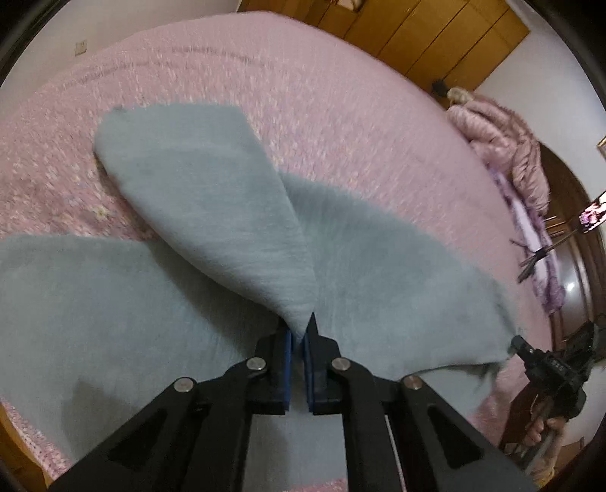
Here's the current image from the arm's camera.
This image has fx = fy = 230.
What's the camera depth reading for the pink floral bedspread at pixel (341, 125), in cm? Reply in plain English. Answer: Measured from the camera, the pink floral bedspread at pixel (341, 125) is 28.6 cm away.
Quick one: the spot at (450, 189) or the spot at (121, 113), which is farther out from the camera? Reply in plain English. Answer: For the spot at (121, 113) versus the spot at (450, 189), the deeper object is the spot at (450, 189).
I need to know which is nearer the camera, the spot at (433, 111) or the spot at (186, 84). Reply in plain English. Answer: Between the spot at (186, 84) and the spot at (433, 111), the nearer to the camera turns out to be the spot at (186, 84).
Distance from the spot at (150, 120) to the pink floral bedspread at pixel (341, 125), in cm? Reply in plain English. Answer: Taking depth into account, the pink floral bedspread at pixel (341, 125) and the spot at (150, 120) are 24.3 cm apart.
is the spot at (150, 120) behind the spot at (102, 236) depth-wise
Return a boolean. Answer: true
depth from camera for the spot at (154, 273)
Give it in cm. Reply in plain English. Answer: In camera coordinates, the spot at (154, 273) has a depth of 12.3 cm.
